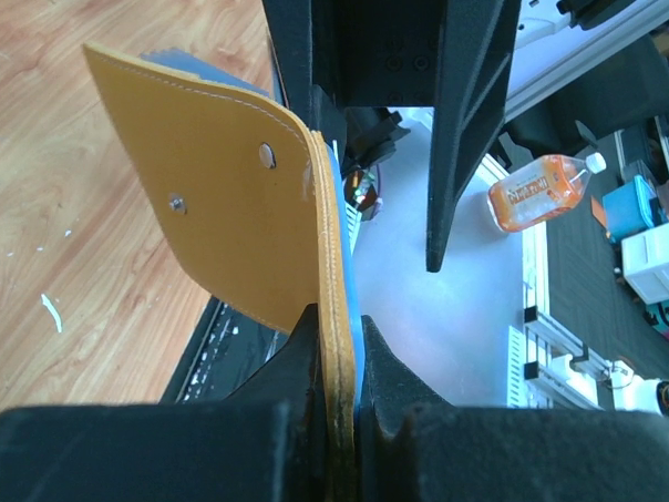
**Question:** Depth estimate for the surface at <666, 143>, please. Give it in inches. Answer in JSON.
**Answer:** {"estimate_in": 171.0}

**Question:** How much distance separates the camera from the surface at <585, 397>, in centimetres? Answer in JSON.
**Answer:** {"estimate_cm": 82.6}

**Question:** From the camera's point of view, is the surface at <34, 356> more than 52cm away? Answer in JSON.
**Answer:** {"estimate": false}

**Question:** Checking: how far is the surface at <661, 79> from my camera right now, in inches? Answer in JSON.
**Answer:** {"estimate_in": 86.6}

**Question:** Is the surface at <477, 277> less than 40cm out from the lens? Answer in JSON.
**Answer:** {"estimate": false}

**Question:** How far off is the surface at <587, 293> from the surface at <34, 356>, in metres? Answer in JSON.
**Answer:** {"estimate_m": 3.409}

